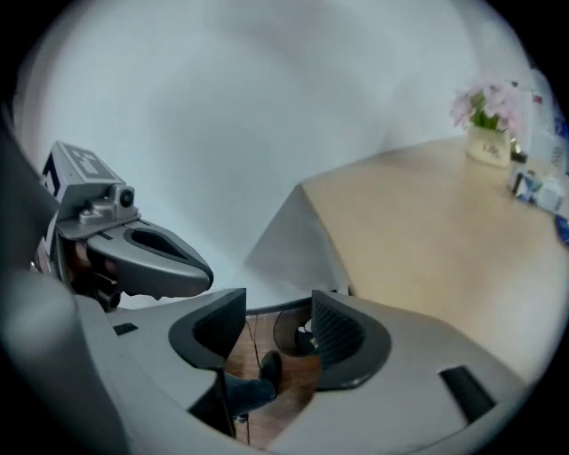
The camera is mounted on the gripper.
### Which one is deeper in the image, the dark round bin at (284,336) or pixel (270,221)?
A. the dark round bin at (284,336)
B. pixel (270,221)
A. the dark round bin at (284,336)

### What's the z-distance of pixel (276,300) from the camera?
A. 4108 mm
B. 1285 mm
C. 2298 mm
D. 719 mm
D. 719 mm

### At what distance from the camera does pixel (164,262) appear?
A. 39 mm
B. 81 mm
B. 81 mm

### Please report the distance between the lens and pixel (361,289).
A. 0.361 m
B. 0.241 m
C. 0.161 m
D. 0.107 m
D. 0.107 m

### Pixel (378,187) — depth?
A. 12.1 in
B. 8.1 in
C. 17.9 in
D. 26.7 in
B. 8.1 in

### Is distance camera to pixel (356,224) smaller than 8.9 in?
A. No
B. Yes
B. Yes

